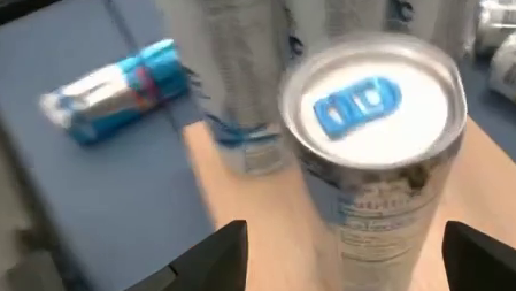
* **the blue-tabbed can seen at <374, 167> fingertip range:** 3 cm
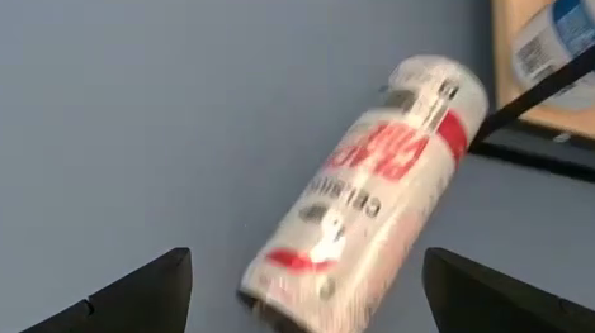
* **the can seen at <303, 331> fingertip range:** 7 cm
